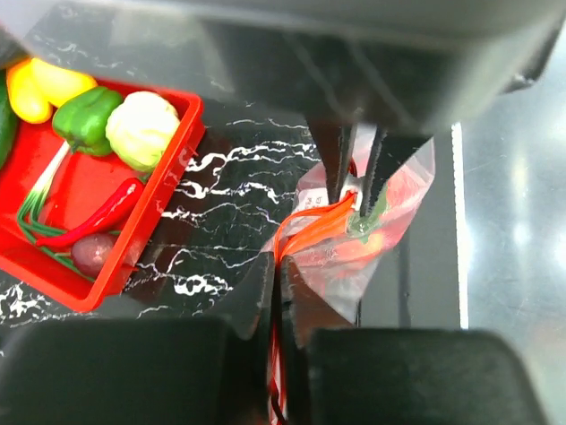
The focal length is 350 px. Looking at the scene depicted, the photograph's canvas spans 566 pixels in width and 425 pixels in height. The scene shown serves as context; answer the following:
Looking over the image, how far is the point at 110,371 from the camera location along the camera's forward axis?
31 mm

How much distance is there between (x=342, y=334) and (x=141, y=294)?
48.5 cm

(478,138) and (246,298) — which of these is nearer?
(246,298)

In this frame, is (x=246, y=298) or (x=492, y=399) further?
(x=246, y=298)

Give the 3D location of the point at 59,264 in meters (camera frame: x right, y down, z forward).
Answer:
(-0.303, 0.070, 0.468)

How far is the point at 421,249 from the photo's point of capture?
438mm

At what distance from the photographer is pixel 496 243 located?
0.432 metres

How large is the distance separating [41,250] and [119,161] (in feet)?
0.532

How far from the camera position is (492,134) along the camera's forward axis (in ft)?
1.501

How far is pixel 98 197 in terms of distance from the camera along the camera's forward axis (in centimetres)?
49.6

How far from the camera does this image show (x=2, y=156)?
19.66 inches

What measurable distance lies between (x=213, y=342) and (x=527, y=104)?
1.843ft

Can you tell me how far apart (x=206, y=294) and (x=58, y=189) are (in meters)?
0.270

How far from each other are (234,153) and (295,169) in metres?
0.089

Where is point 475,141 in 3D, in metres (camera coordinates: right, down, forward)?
(0.254, -0.094, 0.458)

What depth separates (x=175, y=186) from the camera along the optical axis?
0.490m

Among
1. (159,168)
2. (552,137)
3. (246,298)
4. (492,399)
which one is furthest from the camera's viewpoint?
(552,137)

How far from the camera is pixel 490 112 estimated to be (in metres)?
0.463

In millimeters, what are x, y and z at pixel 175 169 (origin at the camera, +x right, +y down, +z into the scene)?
(-143, -56, 463)

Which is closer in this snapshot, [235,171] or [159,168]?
[159,168]

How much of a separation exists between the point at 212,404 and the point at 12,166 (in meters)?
0.634

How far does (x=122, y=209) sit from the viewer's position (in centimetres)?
45.8

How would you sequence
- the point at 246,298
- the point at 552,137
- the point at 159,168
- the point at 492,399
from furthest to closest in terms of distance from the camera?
the point at 552,137 > the point at 159,168 > the point at 246,298 > the point at 492,399
